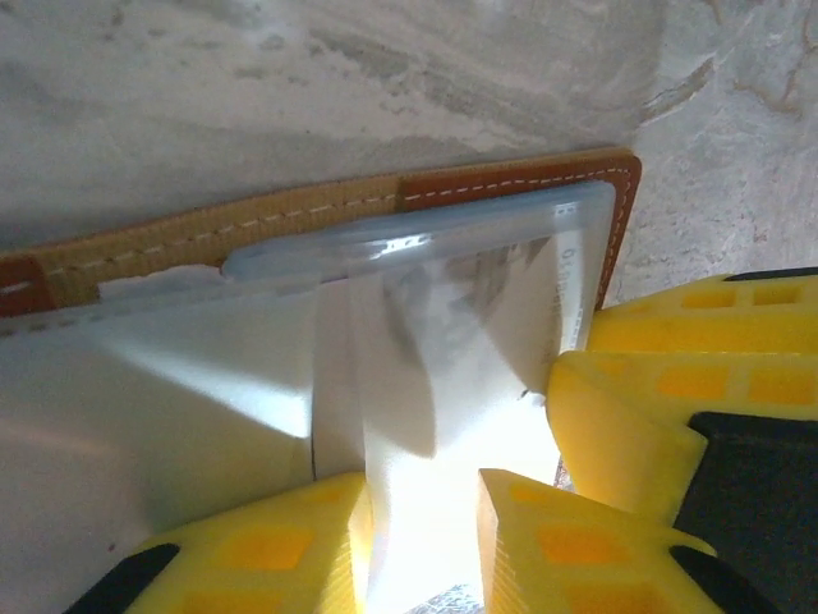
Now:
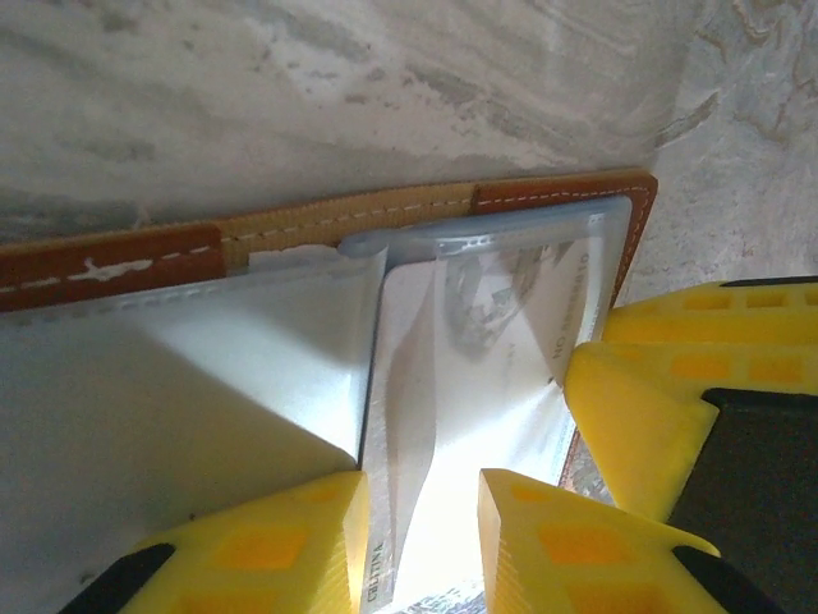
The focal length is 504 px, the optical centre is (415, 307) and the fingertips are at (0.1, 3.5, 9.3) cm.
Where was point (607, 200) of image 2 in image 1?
[578, 186]
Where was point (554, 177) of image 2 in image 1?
[505, 162]
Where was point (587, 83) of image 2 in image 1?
[549, 49]
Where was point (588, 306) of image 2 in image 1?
[568, 308]
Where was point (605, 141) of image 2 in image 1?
[578, 116]
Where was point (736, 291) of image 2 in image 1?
[742, 285]
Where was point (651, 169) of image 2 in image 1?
[634, 148]
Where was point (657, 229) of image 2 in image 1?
[650, 215]
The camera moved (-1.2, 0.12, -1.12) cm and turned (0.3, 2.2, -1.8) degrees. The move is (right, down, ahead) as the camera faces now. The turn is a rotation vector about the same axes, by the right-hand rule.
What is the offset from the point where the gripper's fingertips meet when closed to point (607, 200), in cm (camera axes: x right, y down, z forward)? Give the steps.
Same point in image 1: (578, 186)
Lens distortion: small
With the camera's turn undone = (578, 186) rotated by (-0.3, -2.2, 1.8) degrees = (560, 195)
Shift in x = 560 - 607 = -47 px
Pixels from centre = 560 - 415 = 145 px
Depth = (focal length · move right - pixels from centre · move ahead) / shift = (504 · (-1.2) - 145 · (-1.12)) / (-47) = (-604.8 - (-162.4)) / (-47) = -442.4 / (-47) = 9.4 cm
Right of the camera = (x - centre x) · depth / focal length = (607 - 415) · 9.4 / 504 = 3.6 cm
Down from the camera = (y - centre y) · depth / focal length = (200 - 307) · 9.4 / 504 = -2.0 cm
From the fingertips = (right, down, depth) - fingertips = (3.6, -2.0, 9.4) - (0.1, 3.5, 9.3) = (3.5, -5.5, 0.1) cm
If I closed now, would that point be between the fingertips? no
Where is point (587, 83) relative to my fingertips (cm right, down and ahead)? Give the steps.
Same point in image 1: (549, 49)
Lens distortion: small
With the camera's turn undone = (549, 49) rotated by (-0.3, -2.2, 1.8) degrees = (536, 59)
Shift in x = 536 - 587 = -51 px
Pixels from centre = 536 - 415 = 121 px
Depth = (focal length · move right - pixels from centre · move ahead) / shift = (504 · (-1.2) - 121 · (-1.12)) / (-51) = (-604.8 - (-135.52)) / (-51) = -469.28 / (-51) = 9.2 cm
Right of the camera = (x - centre x) · depth / focal length = (587 - 415) · 9.2 / 504 = 3.1 cm
Down from the camera = (y - centre y) · depth / focal length = (83 - 307) · 9.2 / 504 = -4.1 cm
From the fingertips = (right, down, depth) - fingertips = (3.1, -4.1, 9.2) - (0.1, 3.5, 9.3) = (3.0, -7.6, -0.1) cm
If I closed now, would that point be between the fingertips? no
